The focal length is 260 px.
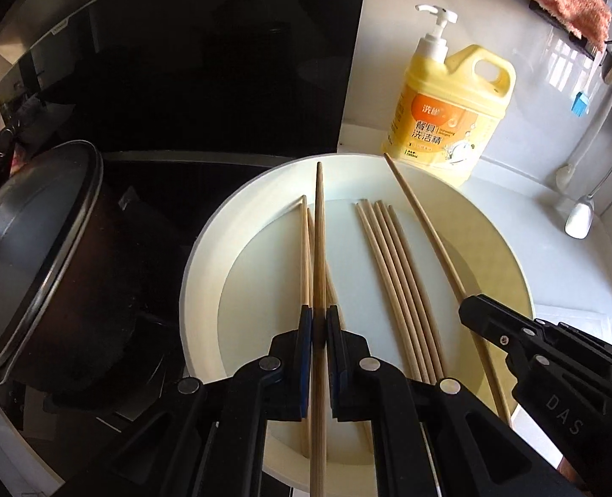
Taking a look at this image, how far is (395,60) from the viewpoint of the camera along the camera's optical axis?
269 mm

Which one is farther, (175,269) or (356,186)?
(356,186)

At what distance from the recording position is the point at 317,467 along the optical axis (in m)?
0.080

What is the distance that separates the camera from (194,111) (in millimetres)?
292

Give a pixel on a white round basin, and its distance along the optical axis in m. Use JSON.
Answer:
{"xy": [200, 269], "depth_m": 0.177}

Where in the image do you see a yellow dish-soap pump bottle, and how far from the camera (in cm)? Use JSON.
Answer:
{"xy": [451, 103], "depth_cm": 22.5}

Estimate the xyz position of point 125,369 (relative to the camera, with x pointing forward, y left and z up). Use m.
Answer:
(0.148, 0.139, -0.092)

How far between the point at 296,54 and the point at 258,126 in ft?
0.360

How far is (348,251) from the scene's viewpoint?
247mm

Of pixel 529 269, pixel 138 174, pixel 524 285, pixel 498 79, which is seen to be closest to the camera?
pixel 524 285

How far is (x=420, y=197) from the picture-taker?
0.259 m

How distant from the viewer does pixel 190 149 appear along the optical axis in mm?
346

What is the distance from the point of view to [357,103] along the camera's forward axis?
336 mm

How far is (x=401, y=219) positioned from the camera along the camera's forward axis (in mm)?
274

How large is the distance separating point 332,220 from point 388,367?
0.669ft

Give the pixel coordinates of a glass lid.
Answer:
(34, 240)

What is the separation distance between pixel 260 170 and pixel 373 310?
234 mm

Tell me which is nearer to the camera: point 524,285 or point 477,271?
point 524,285

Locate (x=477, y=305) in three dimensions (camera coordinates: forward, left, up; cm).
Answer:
(11.8, -9.4, -3.1)

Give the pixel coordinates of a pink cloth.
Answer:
[561,1]

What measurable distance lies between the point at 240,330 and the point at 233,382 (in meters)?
0.137
